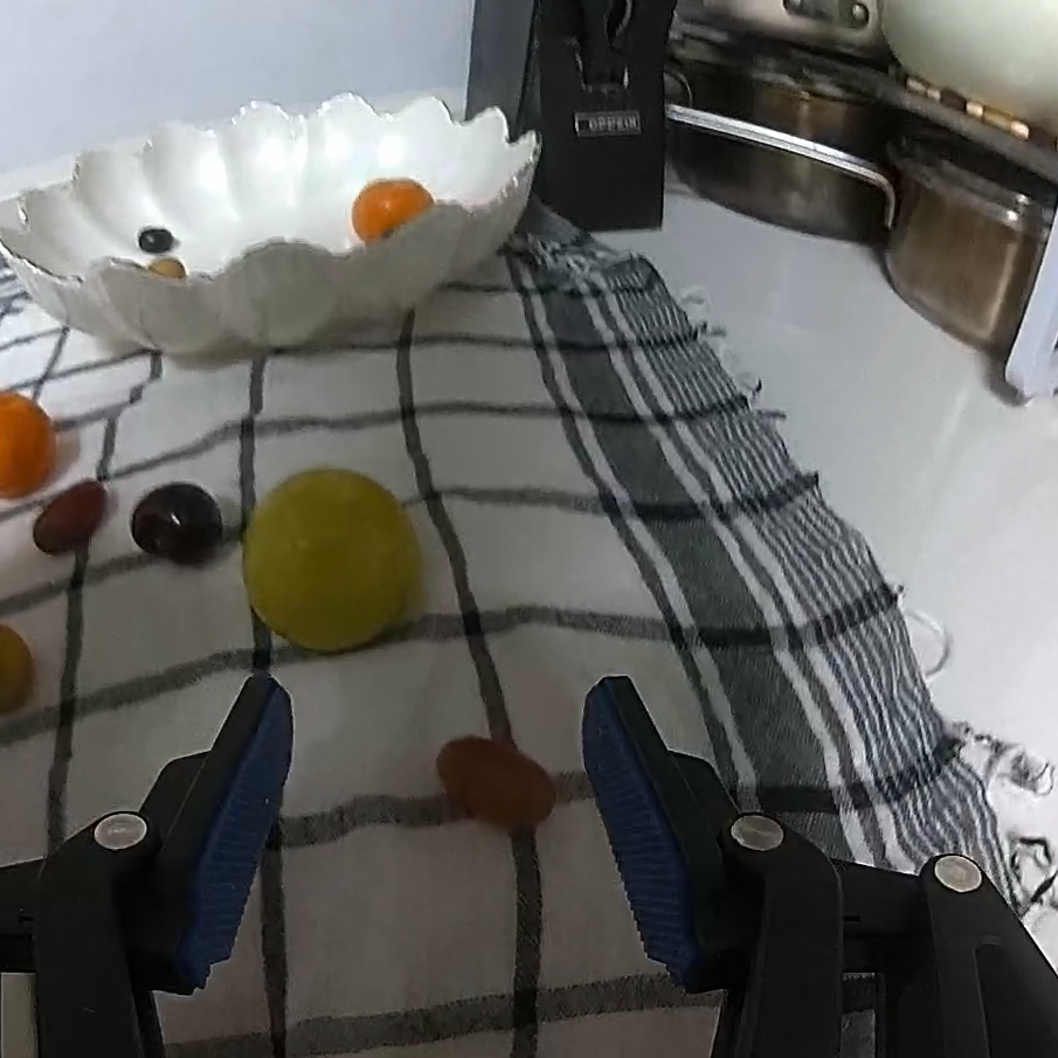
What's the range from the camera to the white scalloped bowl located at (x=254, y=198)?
About 43.4 cm from the camera.
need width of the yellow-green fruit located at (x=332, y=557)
Looks like 4.6 cm.
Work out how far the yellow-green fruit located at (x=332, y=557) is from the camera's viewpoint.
It's roughly 17.5 cm from the lens.
